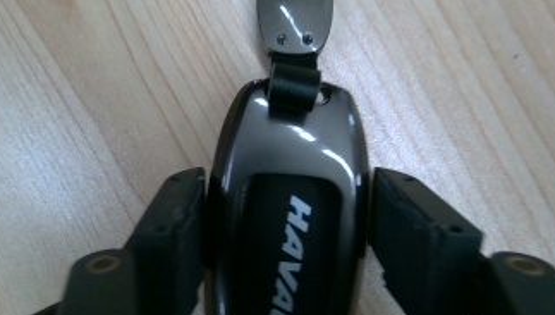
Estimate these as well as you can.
Which of the dark Haval key fob at pixel [284, 253] and point [311, 49] is at the front, depth-wise? Answer in a sentence.

Comparing how far the dark Haval key fob at pixel [284, 253] and point [311, 49] are from the camera, the nearer is the dark Haval key fob at pixel [284, 253].

Distance between the dark Haval key fob at pixel [284, 253] and point [523, 52] please
I need it in cm. Answer in a sentence.

A string stretched from the dark Haval key fob at pixel [284, 253] to point [523, 52] would measure 9.2 cm.

Depth of point [351, 86] from the viewer? I need it in cm. Tell me briefly.

From the lens, point [351, 86] is about 11.1 cm away.

Depth estimate for point [523, 52], please. I need it in cm. Tell me briefly.

The distance between the lens and point [523, 52] is 11.2 cm.

What's the camera depth reading for point [351, 243]? I need it in cm. Answer in a sentence.

From where the picture was taken, point [351, 243] is about 7.9 cm away.

